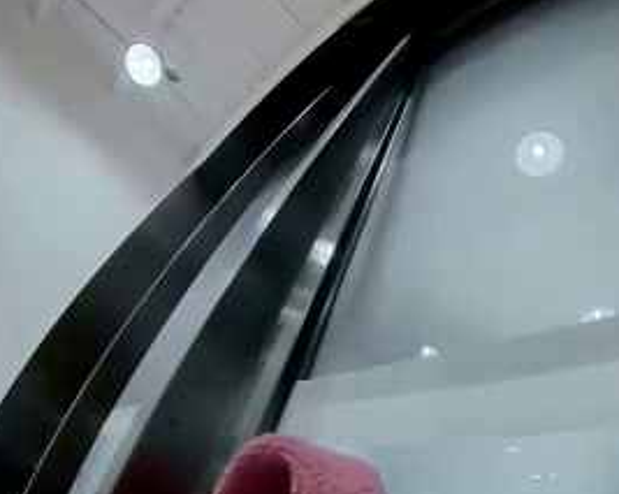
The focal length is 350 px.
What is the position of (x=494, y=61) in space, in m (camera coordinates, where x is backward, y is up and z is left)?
(-0.521, 0.322, -0.295)

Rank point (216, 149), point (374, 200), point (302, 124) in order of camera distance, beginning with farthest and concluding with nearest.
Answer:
point (216, 149) → point (302, 124) → point (374, 200)

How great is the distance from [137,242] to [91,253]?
3.230 m

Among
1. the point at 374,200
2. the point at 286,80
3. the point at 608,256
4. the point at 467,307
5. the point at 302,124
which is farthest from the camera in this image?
the point at 286,80

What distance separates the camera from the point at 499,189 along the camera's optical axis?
25.0 cm

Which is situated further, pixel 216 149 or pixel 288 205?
pixel 216 149

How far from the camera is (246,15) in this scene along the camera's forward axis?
13.185 ft

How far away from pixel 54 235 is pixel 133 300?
3398 mm

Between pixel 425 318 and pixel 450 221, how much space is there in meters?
0.100

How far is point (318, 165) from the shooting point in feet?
1.115

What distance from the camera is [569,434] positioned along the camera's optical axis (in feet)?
0.341

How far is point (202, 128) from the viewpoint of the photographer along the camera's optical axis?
5142 millimetres

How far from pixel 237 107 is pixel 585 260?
5.159 m

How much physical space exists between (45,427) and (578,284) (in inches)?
46.99

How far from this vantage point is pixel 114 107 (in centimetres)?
476.0

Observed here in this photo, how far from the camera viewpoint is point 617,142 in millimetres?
191

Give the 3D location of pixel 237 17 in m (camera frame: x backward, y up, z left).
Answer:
(-4.059, 2.801, 0.902)

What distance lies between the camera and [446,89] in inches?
22.17

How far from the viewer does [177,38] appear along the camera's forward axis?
4.398 m

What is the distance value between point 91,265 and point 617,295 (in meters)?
4.515

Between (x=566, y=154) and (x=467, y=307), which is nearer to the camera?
(x=467, y=307)

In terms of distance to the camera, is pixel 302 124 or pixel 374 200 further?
pixel 302 124

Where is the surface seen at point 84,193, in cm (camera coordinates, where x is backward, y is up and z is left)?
(-408.2, 74.0, 275.8)
